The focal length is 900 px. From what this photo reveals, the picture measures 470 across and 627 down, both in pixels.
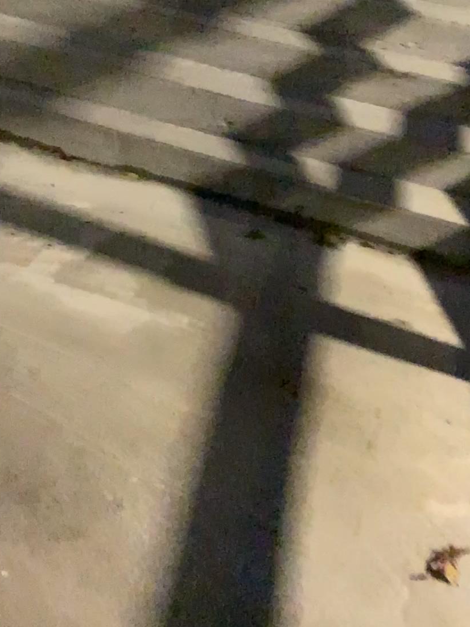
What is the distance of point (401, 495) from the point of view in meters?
2.17

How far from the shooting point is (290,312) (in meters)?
2.85

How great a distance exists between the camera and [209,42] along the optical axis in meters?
3.84

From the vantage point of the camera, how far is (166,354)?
256 centimetres

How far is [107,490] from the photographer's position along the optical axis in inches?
80.9

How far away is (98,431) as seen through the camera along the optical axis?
2227mm

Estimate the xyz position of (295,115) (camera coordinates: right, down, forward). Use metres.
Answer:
(0.24, -0.80, 3.60)

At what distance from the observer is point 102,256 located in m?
3.00

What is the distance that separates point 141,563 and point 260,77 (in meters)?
2.38

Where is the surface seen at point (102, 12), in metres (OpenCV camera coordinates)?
(-0.60, -1.36, 4.02)

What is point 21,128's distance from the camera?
3707 mm

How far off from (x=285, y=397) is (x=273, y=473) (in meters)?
0.32

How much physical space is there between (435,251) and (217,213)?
2.68 feet

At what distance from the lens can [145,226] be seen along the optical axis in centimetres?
322

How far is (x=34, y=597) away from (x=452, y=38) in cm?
289

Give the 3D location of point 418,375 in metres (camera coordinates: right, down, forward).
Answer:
(0.53, 0.18, 2.62)
